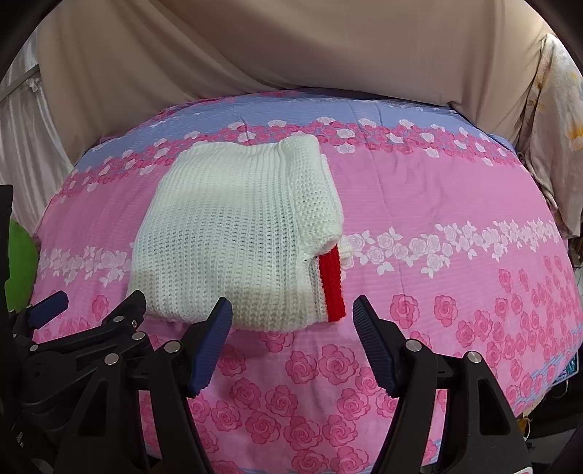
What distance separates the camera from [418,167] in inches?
13.21

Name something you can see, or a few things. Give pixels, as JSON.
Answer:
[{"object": "red ribbed band", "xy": [331, 288]}]

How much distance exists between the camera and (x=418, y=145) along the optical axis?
37.1cm

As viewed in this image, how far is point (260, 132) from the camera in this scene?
40.8cm

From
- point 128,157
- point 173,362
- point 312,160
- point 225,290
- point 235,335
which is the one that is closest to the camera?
point 173,362

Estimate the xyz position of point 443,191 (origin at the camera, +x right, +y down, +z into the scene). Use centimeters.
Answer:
(25.3, -8.8, 30.7)

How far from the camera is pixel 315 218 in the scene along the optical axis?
21.3cm

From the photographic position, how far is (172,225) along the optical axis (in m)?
0.20

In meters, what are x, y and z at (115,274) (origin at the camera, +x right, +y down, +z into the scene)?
(-0.259, 0.045, 0.254)

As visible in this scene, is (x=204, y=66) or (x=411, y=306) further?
(x=204, y=66)

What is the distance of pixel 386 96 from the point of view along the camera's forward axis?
0.49m

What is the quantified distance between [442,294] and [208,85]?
0.74 metres

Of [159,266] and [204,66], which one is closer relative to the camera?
[159,266]

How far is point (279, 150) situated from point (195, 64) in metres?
0.46

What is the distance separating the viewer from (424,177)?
1.059ft

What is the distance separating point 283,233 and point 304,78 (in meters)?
0.51

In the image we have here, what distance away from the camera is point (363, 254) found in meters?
0.26

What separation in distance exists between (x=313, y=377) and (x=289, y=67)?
2.057ft
